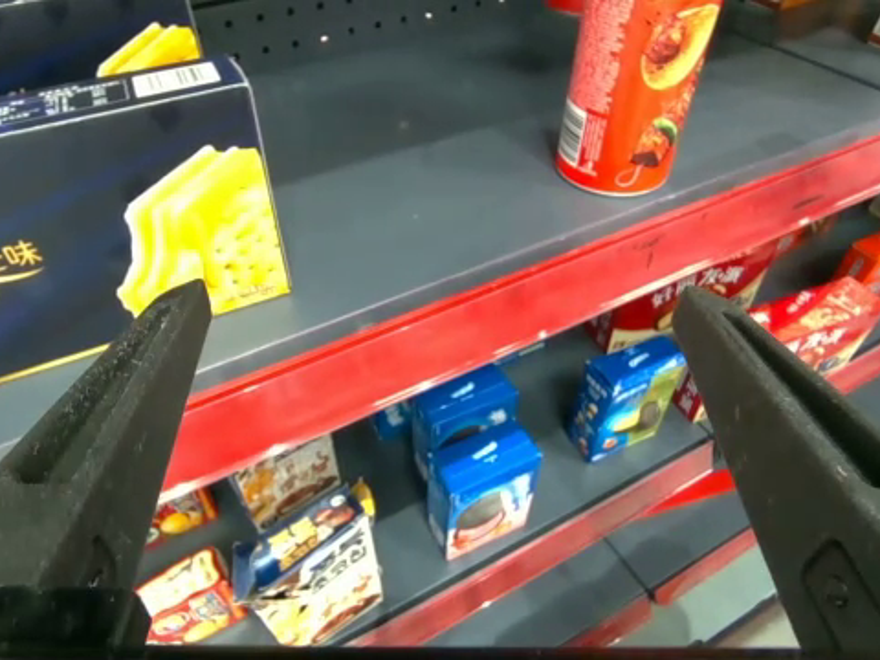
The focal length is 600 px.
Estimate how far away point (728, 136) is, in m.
0.38
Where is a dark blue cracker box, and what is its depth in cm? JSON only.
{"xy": [486, 466], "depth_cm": 52.4}
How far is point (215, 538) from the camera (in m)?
0.60
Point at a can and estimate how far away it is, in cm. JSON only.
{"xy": [644, 37], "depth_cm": 28.3}
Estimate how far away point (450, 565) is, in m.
0.59
